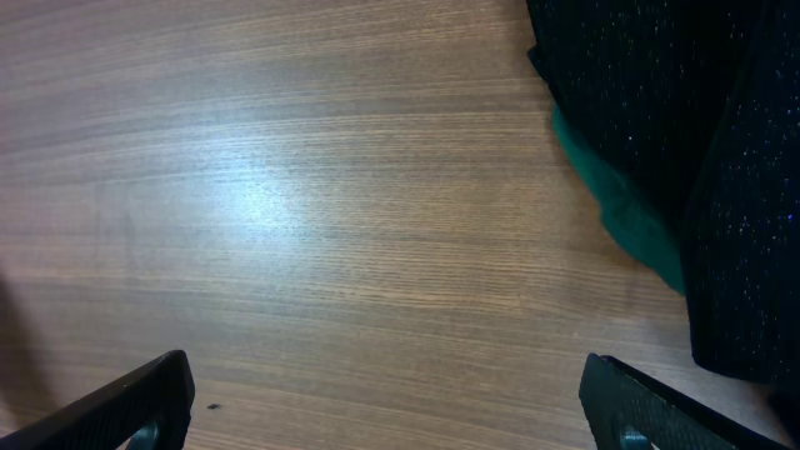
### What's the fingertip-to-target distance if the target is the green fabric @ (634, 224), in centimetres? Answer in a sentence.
Measured from the fingertips, the green fabric is 24.0 centimetres away.

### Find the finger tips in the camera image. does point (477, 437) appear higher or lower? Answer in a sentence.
Point (477, 437) is lower in the camera image.

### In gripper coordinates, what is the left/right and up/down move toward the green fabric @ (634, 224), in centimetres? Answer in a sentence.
The gripper should go 15.9 centimetres to the right and 4.1 centimetres down.

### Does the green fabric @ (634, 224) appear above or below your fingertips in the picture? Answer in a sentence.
In the picture, the green fabric @ (634, 224) is above the fingertips.

